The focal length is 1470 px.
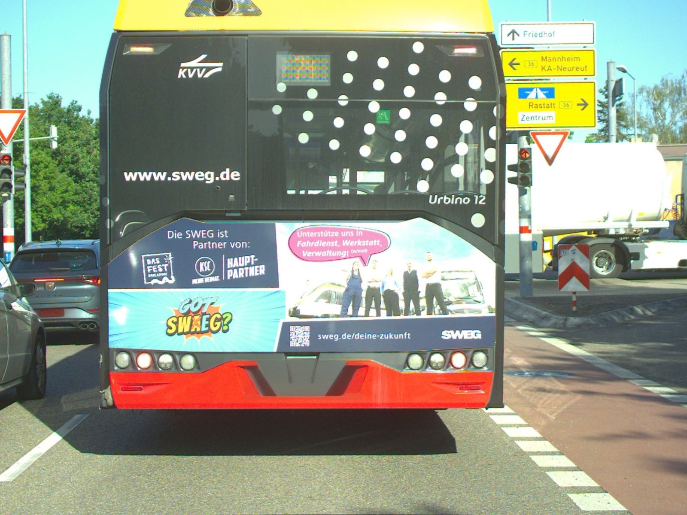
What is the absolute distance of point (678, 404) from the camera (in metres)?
13.0

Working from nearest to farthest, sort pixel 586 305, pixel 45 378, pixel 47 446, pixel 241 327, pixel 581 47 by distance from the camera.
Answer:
pixel 241 327, pixel 47 446, pixel 45 378, pixel 586 305, pixel 581 47

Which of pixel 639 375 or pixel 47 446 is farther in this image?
pixel 639 375

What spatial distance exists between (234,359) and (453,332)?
1.37m

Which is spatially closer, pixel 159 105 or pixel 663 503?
pixel 663 503

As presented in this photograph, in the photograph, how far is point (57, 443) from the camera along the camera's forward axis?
10.6 m

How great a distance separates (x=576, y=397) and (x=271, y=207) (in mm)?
5401

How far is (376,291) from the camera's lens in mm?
9043

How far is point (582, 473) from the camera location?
9.36 m

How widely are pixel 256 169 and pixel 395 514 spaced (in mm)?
2330

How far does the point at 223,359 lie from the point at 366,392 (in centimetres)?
90

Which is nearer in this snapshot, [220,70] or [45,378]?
[220,70]

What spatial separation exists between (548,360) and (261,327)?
862 centimetres

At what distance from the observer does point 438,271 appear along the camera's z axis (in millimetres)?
9067

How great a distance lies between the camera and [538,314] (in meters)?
24.7

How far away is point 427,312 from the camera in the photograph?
9081mm

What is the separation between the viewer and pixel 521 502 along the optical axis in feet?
27.2

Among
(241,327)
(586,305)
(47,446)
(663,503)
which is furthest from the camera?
(586,305)

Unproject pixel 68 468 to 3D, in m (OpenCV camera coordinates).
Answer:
(-1.75, 1.34, 9.38)

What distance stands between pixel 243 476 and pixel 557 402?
4668mm

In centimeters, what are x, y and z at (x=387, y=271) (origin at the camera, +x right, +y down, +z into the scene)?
(27, 8, 904)

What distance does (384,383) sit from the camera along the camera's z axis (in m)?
9.12

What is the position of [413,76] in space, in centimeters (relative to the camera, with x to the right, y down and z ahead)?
(43, -111, 903)
